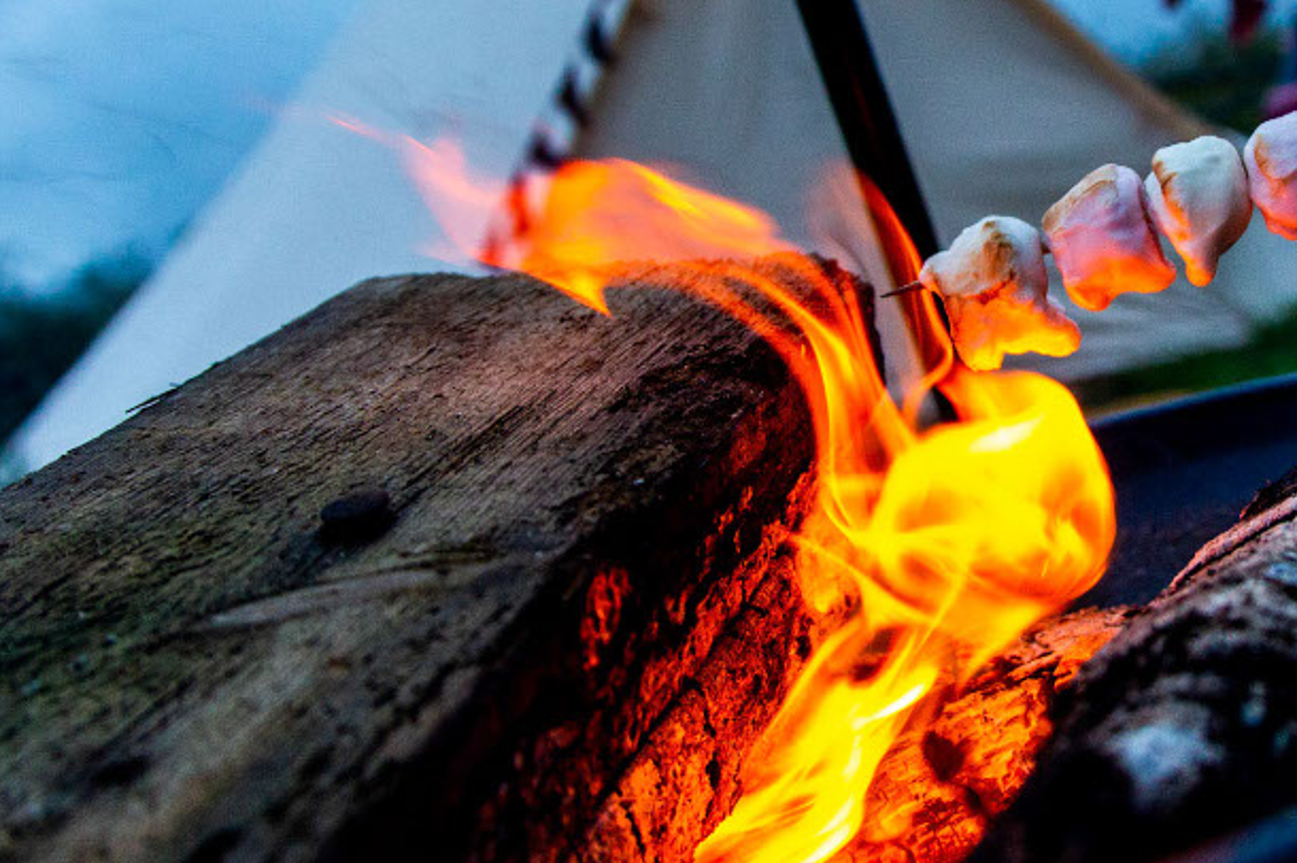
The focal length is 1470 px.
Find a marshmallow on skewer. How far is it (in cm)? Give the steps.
Location: (1000, 294)
Edges: (962, 232), (1038, 353)
Size in pixels = √((1038 − 962)² + (353 − 232)²) = 143 px
Actual size ≈ 3.8 cm
Depth = focal length × actual size / size in pixels = 1470 × 3.8 / 143 = 39.1 cm
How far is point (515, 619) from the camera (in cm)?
26.5
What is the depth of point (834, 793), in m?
0.357
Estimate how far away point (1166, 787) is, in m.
0.242
